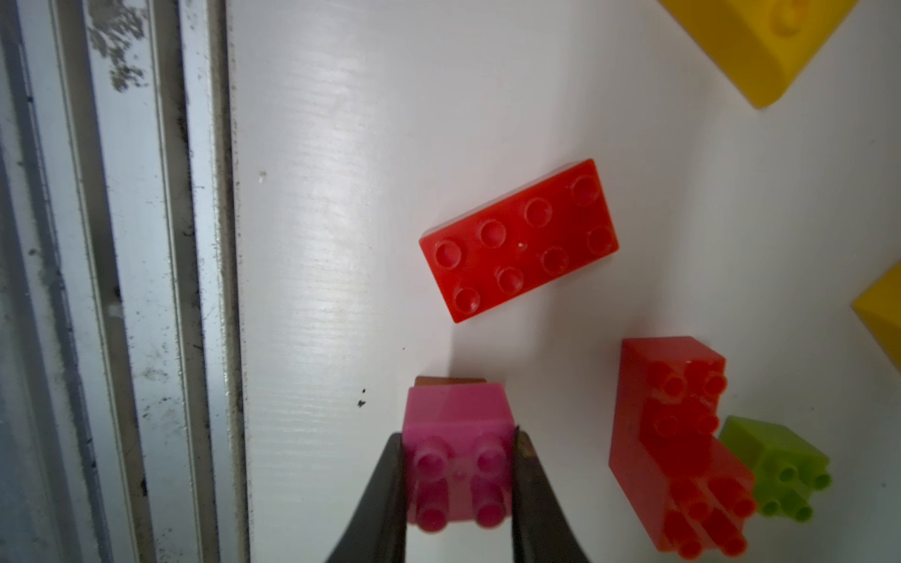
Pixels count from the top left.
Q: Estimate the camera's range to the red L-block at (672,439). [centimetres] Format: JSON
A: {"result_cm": 12.5}
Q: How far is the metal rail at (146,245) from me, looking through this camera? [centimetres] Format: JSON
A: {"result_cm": 11.7}
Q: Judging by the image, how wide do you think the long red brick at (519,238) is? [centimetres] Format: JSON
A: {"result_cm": 3.2}
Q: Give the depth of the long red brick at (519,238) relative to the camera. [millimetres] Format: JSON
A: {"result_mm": 110}
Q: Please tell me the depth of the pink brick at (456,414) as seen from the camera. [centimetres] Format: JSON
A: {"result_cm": 9.2}
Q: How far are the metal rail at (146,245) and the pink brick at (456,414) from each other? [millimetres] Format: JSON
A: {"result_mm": 128}
